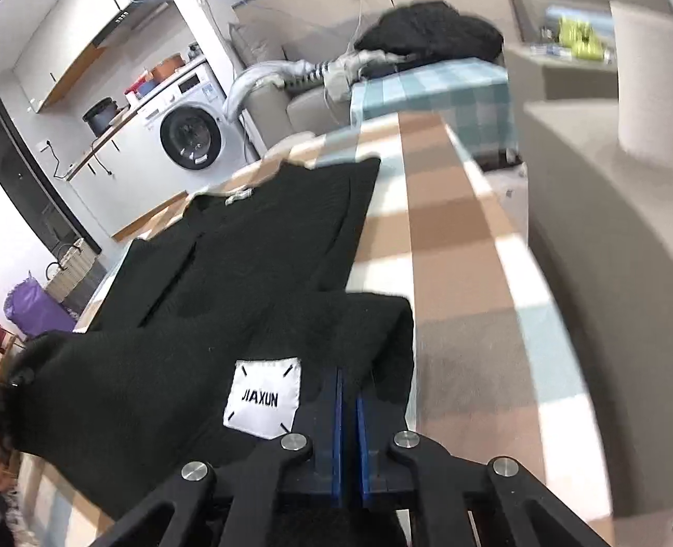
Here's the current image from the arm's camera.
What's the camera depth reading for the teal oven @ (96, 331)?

I can't find the teal oven in this picture.

